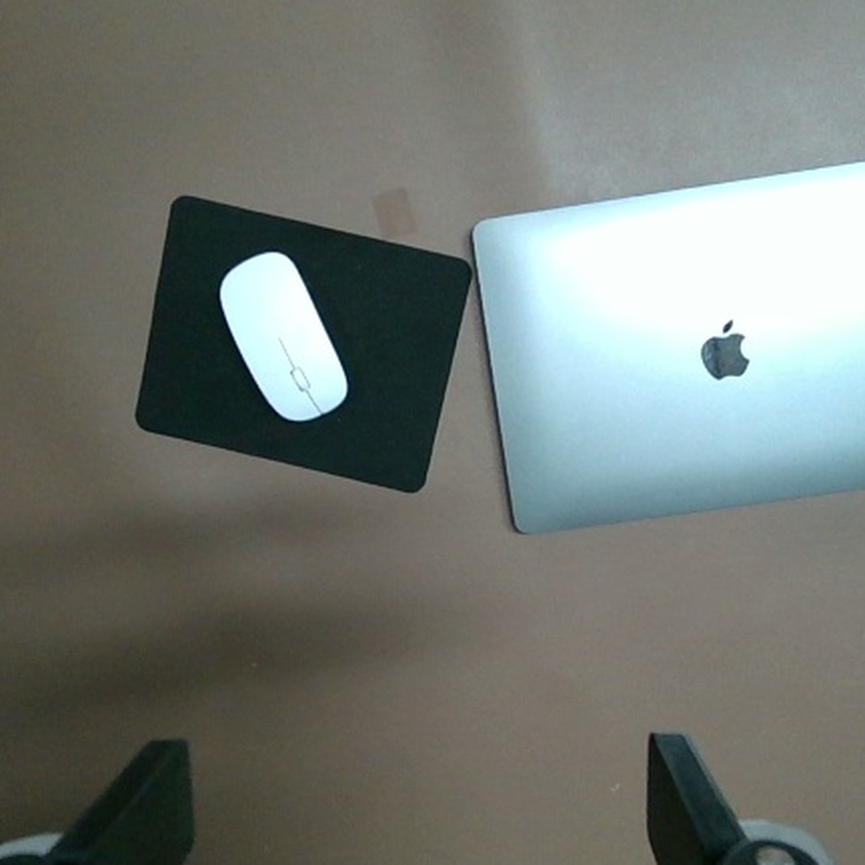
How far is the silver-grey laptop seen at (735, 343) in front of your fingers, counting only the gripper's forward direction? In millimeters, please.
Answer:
Approximately 351 mm.
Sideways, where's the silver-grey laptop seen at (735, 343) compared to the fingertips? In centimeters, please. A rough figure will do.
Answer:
Something like 18 cm to the right.
